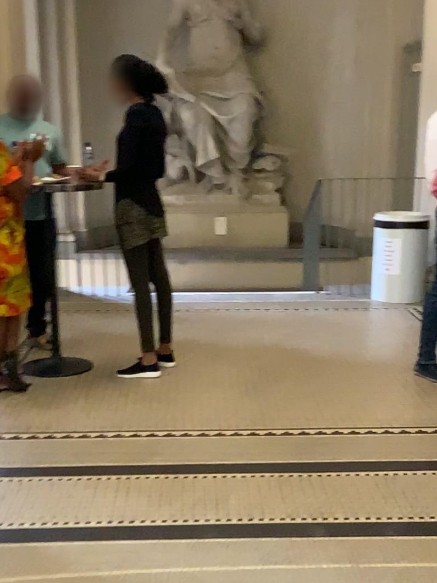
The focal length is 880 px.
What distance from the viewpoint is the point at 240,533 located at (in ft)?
10.1

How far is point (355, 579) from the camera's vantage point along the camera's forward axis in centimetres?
273

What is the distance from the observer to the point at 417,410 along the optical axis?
4.43 meters

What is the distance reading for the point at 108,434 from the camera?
4.11 metres

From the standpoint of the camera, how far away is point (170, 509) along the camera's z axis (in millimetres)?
3304

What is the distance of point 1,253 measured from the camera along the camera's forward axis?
4550mm

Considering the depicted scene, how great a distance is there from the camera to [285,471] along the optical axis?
3.67 metres

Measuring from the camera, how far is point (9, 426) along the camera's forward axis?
13.9 ft
